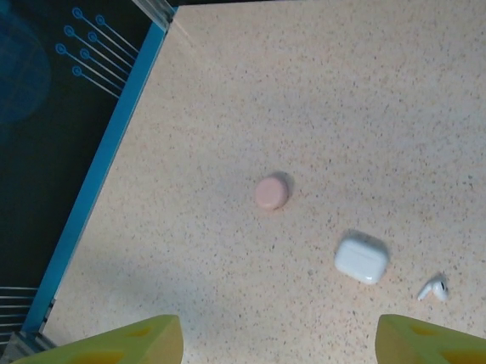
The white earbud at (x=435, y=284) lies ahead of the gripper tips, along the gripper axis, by 21 cm.
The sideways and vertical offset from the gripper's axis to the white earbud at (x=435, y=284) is 17 cm right and 16 cm down.
